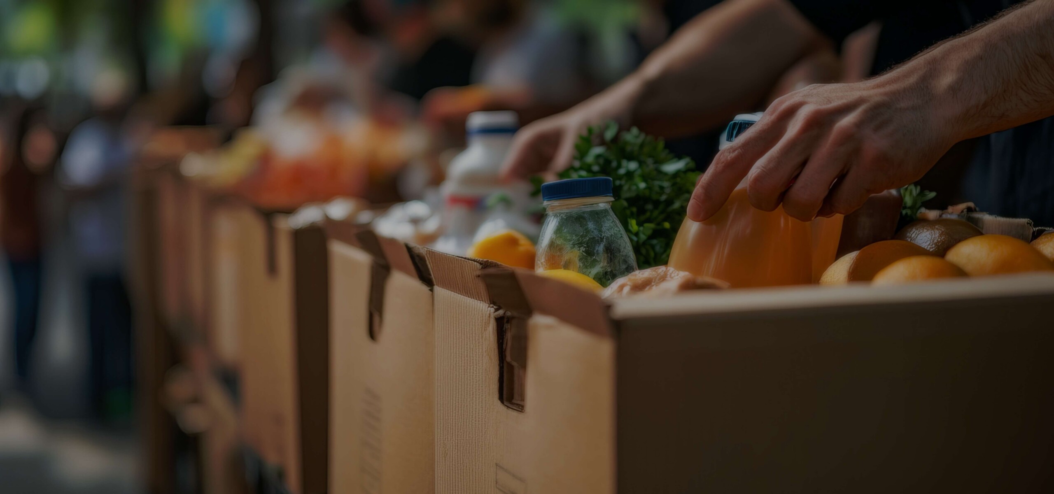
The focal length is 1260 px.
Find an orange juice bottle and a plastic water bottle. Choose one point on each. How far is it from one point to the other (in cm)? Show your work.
Orange juice bottle: at (756, 241), depth ≈ 82.7 cm
Plastic water bottle: at (480, 181), depth ≈ 119.9 cm
Gap in the image plane ≈ 20.3 cm
Depth gap = 119.9 − 82.7 = 37.2 cm
Total distance = √(gap in the image plane² + depth gap²) = √(20.3² + 37.2²) = 42.4 cm
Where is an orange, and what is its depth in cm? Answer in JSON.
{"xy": [870, 261], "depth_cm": 80.8}
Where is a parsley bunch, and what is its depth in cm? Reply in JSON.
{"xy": [639, 185], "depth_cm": 99.3}
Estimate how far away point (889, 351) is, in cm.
66.1
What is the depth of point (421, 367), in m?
0.867
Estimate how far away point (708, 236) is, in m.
0.840
